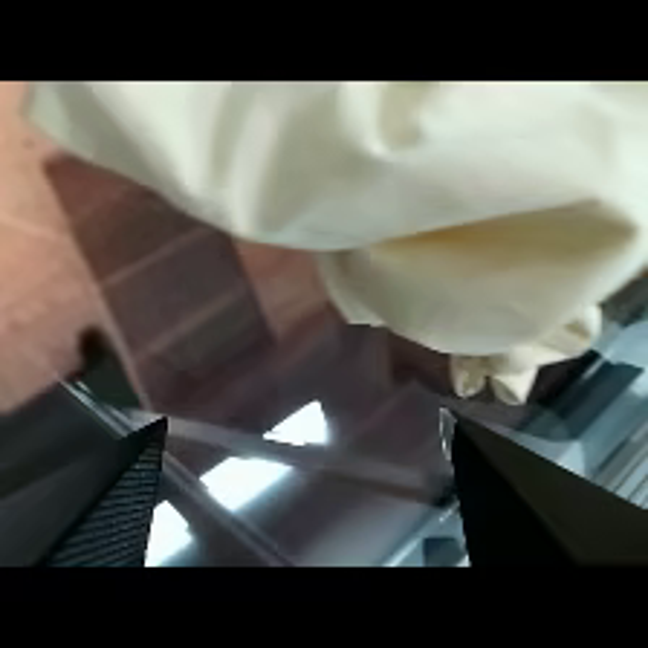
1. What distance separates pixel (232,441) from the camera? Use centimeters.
Roughly 29.1 cm
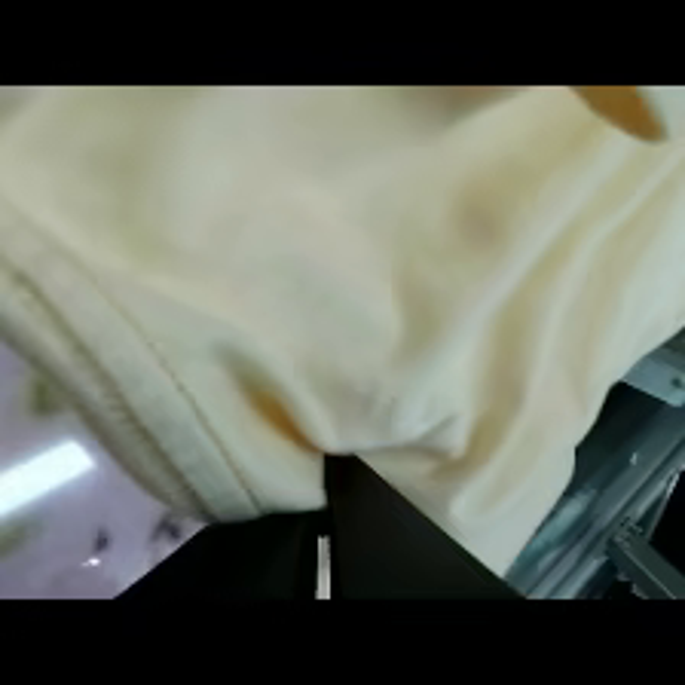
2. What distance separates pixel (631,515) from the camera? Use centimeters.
Roughly 56.1 cm
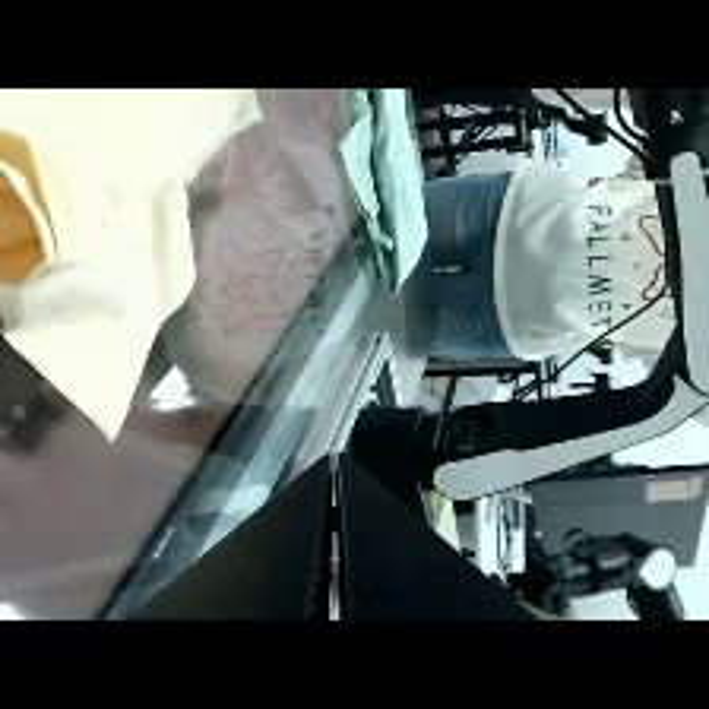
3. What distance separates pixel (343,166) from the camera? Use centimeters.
Roughly 85.3 cm
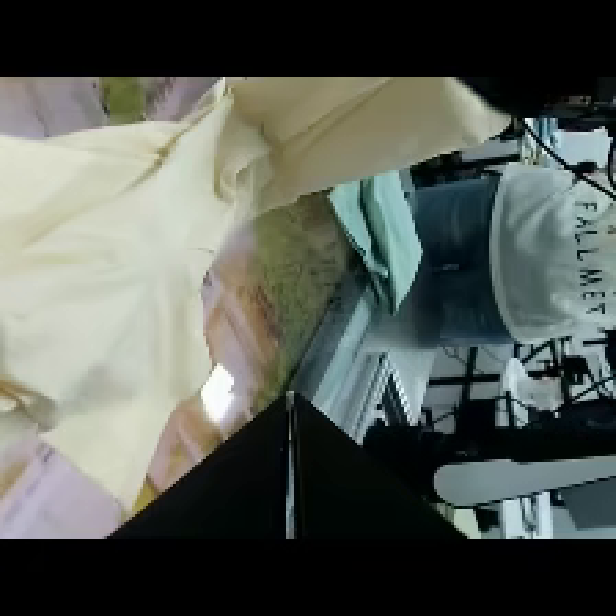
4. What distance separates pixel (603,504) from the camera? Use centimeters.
Roughly 172.2 cm
